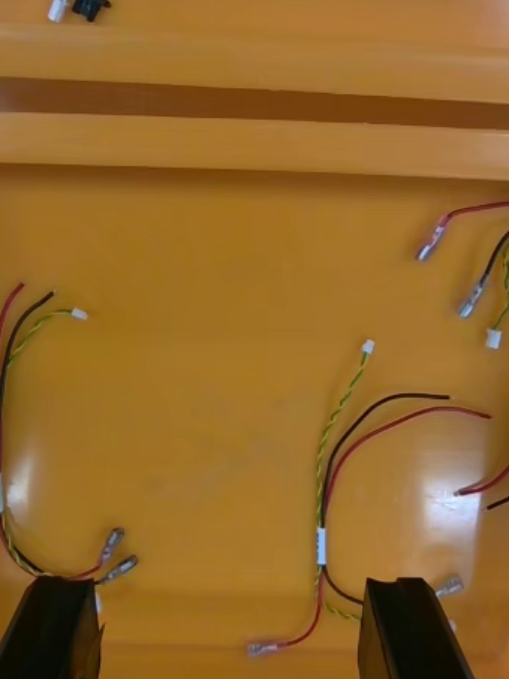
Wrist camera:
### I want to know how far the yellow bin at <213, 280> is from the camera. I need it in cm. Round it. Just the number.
26

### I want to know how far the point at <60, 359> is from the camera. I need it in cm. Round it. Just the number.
27

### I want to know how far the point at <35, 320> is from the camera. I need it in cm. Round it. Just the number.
26

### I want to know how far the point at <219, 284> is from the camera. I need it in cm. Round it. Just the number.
26

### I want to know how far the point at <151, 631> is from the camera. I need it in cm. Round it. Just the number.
33

